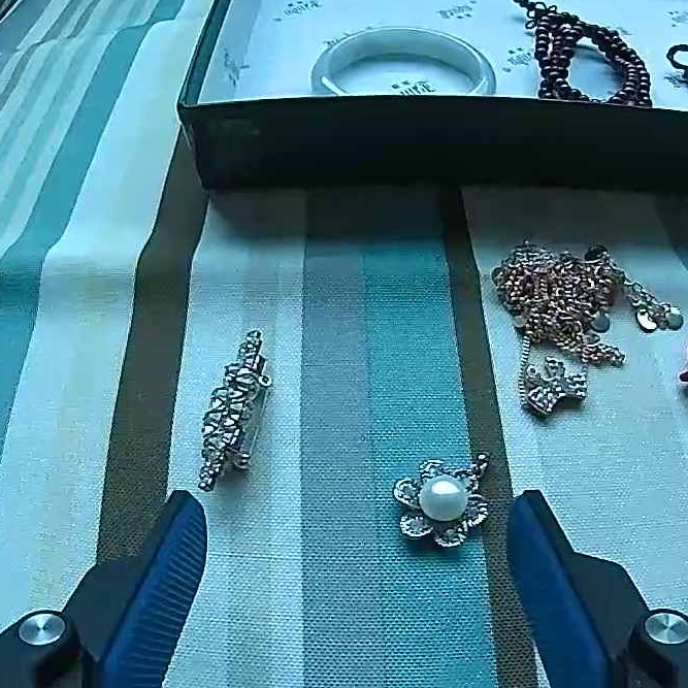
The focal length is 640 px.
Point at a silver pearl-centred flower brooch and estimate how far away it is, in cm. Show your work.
Pixel: (447, 502)
Endpoints: (406, 508), (486, 498)
Apparent span = √((486 − 406)² + (508 − 498)²) = 81 px
Real span ≈ 1.8 cm
Distance = focal length × real span / apparent span = 640 × 1.8 / 81 = 14.2 cm
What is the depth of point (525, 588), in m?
0.10
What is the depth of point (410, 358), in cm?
16.4
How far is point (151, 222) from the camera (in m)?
0.20
